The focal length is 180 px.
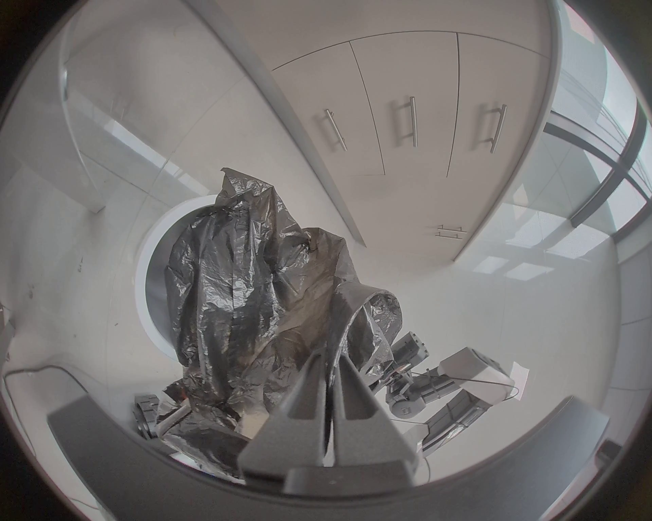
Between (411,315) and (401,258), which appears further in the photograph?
(401,258)

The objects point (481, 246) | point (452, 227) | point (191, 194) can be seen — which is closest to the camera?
point (191, 194)

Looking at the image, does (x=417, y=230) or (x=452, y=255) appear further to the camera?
(x=452, y=255)

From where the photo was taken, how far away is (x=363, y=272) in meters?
1.320

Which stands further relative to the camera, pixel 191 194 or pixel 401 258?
pixel 401 258

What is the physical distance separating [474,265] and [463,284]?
172 millimetres

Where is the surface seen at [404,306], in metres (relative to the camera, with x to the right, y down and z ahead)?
(0.532, 0.306, 1.114)

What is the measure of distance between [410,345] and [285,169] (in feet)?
2.191

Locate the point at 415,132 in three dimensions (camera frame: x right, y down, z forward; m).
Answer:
(0.241, -0.349, 0.377)

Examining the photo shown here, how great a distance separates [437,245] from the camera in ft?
3.185

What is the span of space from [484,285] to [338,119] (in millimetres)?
1290

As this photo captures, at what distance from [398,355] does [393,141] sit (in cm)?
56.3

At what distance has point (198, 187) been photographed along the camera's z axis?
1.142 feet

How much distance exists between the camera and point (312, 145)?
612 mm

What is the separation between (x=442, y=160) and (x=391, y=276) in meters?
0.898

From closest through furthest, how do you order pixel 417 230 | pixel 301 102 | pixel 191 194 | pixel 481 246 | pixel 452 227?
pixel 191 194 → pixel 301 102 → pixel 452 227 → pixel 417 230 → pixel 481 246

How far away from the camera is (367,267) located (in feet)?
4.333

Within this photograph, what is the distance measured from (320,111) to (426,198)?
1.690 ft

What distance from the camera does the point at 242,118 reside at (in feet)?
1.306

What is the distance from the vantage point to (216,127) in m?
0.341

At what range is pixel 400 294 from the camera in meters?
1.152

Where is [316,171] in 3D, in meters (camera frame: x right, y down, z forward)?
(-0.047, -0.423, 0.774)

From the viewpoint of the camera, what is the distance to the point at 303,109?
419 millimetres
